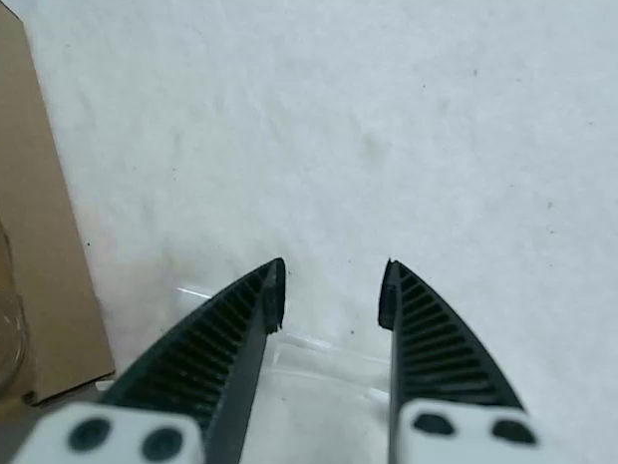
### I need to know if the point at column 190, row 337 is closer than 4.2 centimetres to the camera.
nope

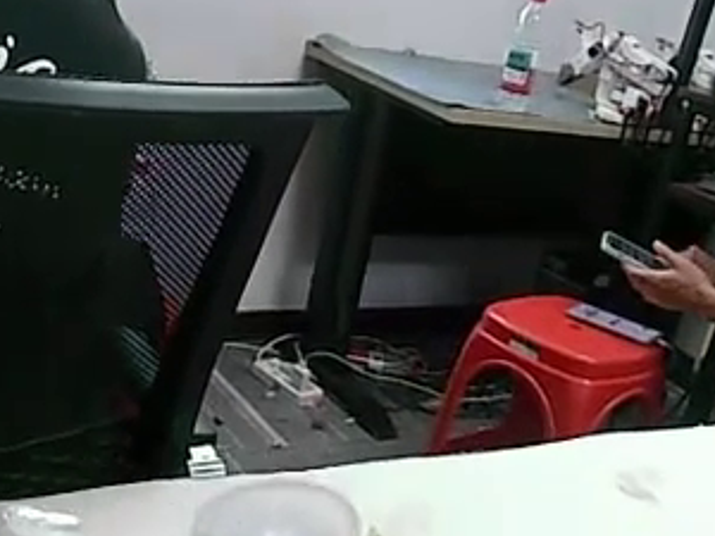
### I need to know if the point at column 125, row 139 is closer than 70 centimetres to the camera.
yep

